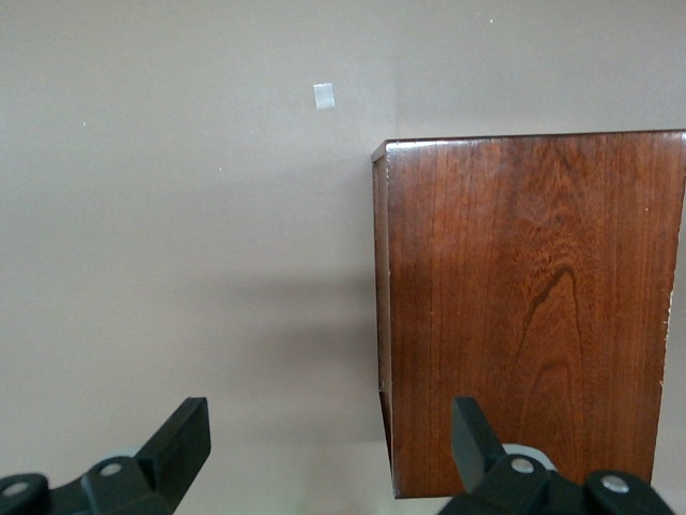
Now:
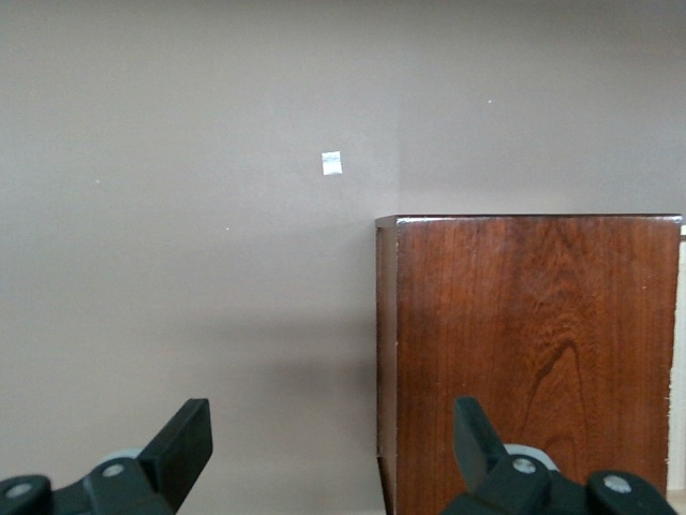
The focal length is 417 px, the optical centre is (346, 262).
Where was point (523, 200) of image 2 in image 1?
[526, 129]
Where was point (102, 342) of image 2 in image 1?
[104, 288]
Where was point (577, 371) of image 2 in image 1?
[574, 297]
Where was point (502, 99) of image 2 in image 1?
[504, 17]
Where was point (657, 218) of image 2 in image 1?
[664, 135]
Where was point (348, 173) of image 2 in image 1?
[342, 105]
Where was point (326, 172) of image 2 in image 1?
[319, 105]
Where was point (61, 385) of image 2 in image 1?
[70, 330]
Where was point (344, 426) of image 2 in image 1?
[346, 363]
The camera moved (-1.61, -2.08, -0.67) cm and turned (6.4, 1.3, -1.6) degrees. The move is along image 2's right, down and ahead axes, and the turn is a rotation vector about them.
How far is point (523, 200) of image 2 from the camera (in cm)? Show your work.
Match in image 1: (526, 129)
Lens distortion: small
Corrected for the turn = (526, 129) rotated by (-6.4, -1.3, 1.6) degrees = (513, 184)
Disparity in y = 184 - 200 = -16 px
Pixels from centre = 184 - 262 = -78 px
Depth = (focal length * move down - pixels from centre * move ahead) / disparity = (417 * (-2.08) - (-78) * (-0.67)) / (-16) = (-867.36 - 52.26) / (-16) = -919.62 / (-16) = 57.5 cm
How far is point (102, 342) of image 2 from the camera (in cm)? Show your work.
Match in image 1: (104, 288)
Lens distortion: small
Corrected for the turn = (104, 288) rotated by (-6.4, -1.3, 1.6) degrees = (87, 329)
Disparity in x = 87 - 102 = -15 px
Pixels from centre = 87 - 346 = -259 px
Depth = (focal length * move right - pixels from centre * move ahead) / disparity = (417 * (-1.61) - (-259) * (-0.67)) / (-15) = (-671.37 - 173.53) / (-15) = -844.9 / (-15) = 56.3 cm
